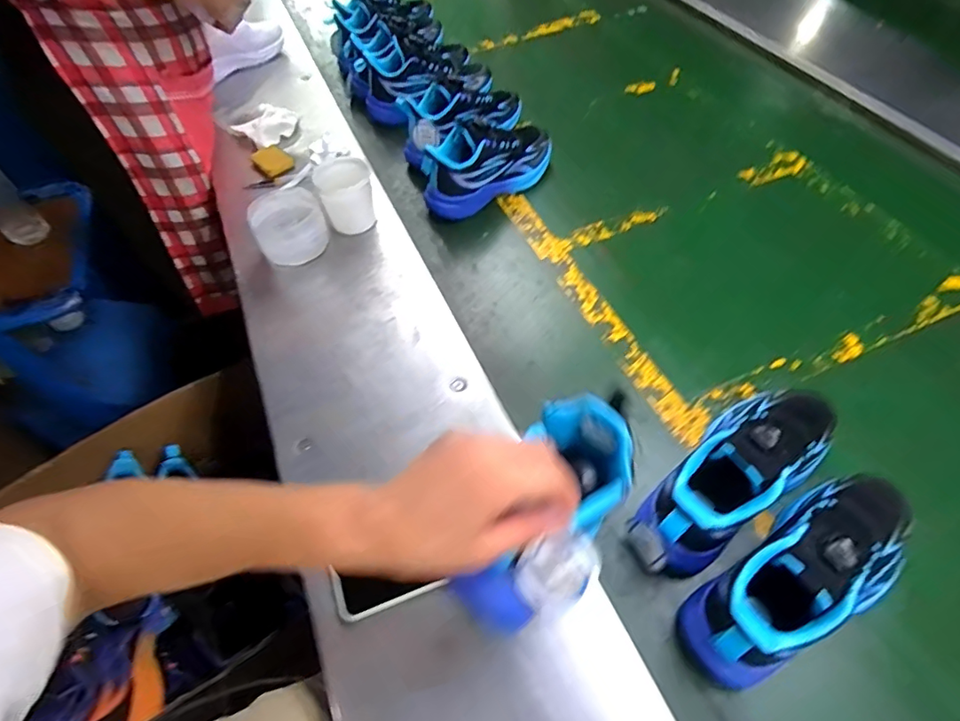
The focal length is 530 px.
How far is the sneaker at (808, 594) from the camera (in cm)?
42.5
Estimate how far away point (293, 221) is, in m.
0.688
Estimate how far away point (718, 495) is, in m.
0.447
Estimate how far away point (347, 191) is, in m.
0.705
